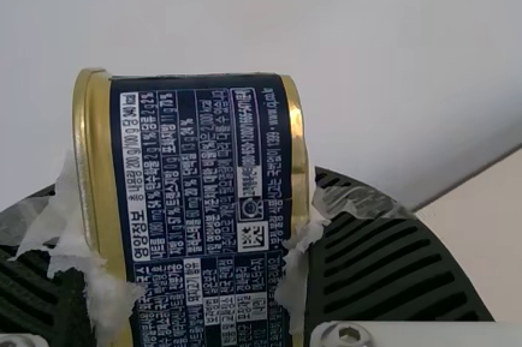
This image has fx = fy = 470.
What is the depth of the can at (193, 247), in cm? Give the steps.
Actual span ≈ 4.0 cm
Endpoints: (105, 259), (290, 236)
Apparent span = √((290 - 105)² + (259 - 236)²) = 186 px
Distance from the camera = focal length × actual span / apparent span = 470 × 4.0 / 186 = 10.1 cm
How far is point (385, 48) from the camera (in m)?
0.404
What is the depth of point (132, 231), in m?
0.097
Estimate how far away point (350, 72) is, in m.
0.402
